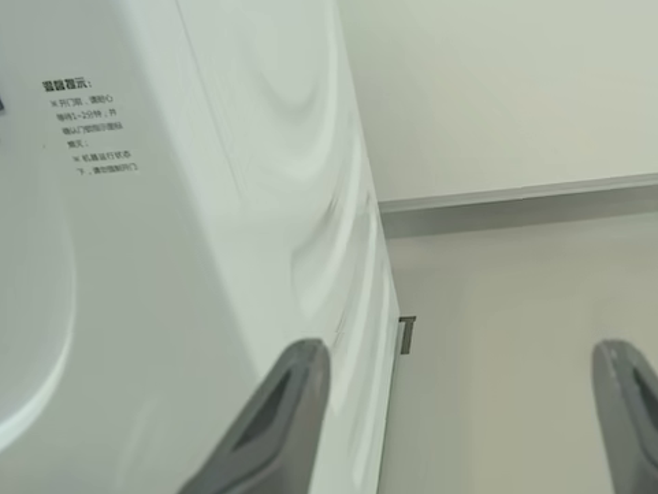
The camera is separated from the spot at pixel (486, 123) by 975 millimeters.
Along the camera's viewing axis, the spot at pixel (214, 315) is 375 millimeters out.
The actual distance between the spot at pixel (214, 315) and the spot at pixel (396, 164) is close to 689 millimeters.
Going straight from the spot at pixel (516, 337) to the spot at pixel (486, 123) covers 319 millimeters.
The spot at pixel (404, 71) is at a depth of 959 millimeters.
Between the spot at pixel (396, 164) and the spot at pixel (460, 413), the one that comes first in depth is the spot at pixel (460, 413).
